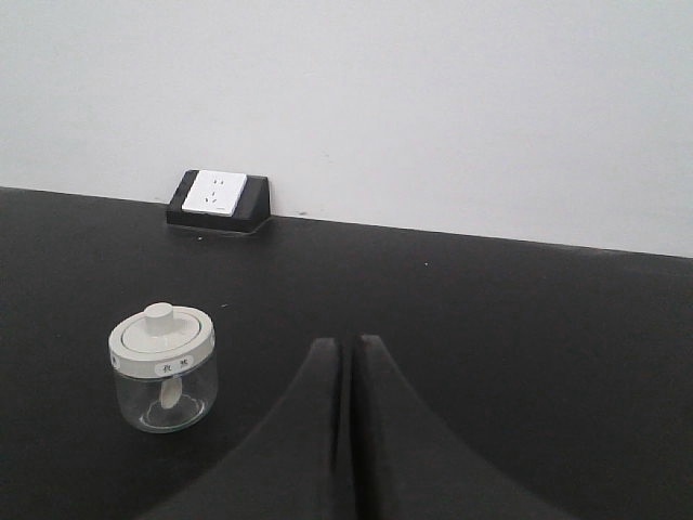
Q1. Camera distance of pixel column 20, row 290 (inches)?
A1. Estimated at 25.9in.

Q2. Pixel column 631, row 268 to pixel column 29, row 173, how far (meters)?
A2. roughly 1.029m

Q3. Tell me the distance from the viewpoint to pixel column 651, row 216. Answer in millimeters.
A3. Roughly 790mm from the viewpoint.

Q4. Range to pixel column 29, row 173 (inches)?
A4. Maybe 39.5in.

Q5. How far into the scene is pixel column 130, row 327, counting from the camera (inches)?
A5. That's 17.3in.

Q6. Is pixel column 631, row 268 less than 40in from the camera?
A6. Yes.

